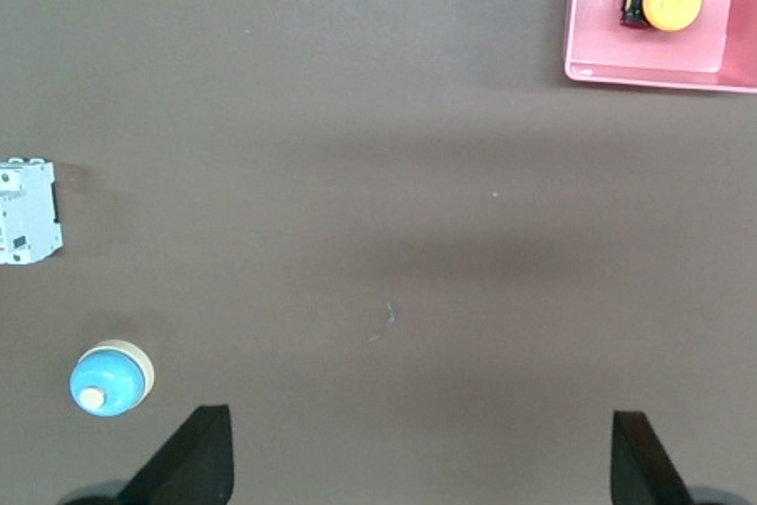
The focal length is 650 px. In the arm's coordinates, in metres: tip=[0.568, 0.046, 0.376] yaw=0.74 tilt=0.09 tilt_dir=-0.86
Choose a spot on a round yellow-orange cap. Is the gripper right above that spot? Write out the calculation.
Round yellow-orange cap: at (672, 0)
Spot straight below the gripper: (453, 171)
Offset right in the image ≈ 0.149 m
Offset up in the image ≈ 0.128 m
Image right, in the arm's axes = (cos(yaw), sin(yaw)) = (cos(0.74), sin(0.74)) = (0.738, 0.674)
Image up, in the arm's axes = (-sin(yaw), cos(yaw)) = (-0.674, 0.738)
Move = offset right · image right + offset up · image up = 0.149 · (0.738, 0.674) + 0.128 · (-0.674, 0.738) = (0.024, 0.195) m
Target = tip + move = (0.568, 0.046) + (0.024, 0.195) = (0.592, 0.241) m
Length of the move = √(0.024² + 0.195²) = 0.196 m
Lined up (within 0.02 m)? 0.196 ≥ 0.02, so no
